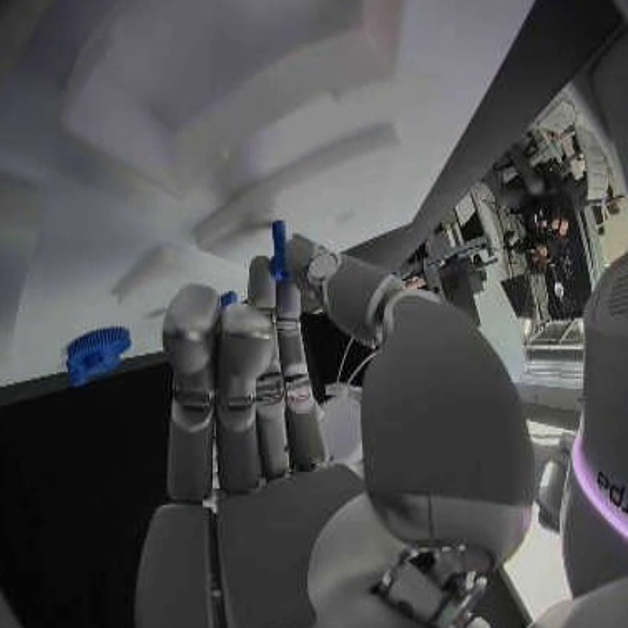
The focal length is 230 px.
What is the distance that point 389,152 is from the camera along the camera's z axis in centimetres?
10.6

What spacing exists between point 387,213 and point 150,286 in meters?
0.196

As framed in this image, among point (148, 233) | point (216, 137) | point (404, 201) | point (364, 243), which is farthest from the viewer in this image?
point (364, 243)

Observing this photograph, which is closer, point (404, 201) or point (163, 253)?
point (163, 253)

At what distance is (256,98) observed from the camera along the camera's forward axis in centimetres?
5.7

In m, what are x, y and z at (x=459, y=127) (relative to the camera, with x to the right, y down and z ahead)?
(0.081, -0.089, 0.096)

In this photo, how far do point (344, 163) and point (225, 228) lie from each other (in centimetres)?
6.6

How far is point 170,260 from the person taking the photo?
4.64 inches

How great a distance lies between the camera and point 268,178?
0.096 metres

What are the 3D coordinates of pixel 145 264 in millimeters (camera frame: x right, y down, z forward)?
(-97, -24, 107)

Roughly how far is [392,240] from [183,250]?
0.262 meters

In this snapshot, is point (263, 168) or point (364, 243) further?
point (364, 243)

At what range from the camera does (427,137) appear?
0.100 meters

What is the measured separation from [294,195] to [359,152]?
0.120 feet

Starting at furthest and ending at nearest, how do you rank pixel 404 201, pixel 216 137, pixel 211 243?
1. pixel 404 201
2. pixel 211 243
3. pixel 216 137

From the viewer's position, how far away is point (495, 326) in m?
2.860

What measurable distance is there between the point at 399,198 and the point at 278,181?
0.114 m

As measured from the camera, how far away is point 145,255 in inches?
3.93

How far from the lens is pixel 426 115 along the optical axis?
0.084 metres

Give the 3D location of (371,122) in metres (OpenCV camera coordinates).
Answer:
(0.023, -0.067, 0.082)

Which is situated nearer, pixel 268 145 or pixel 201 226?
pixel 268 145

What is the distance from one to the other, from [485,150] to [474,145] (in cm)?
2.3

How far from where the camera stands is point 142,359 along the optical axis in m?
0.328
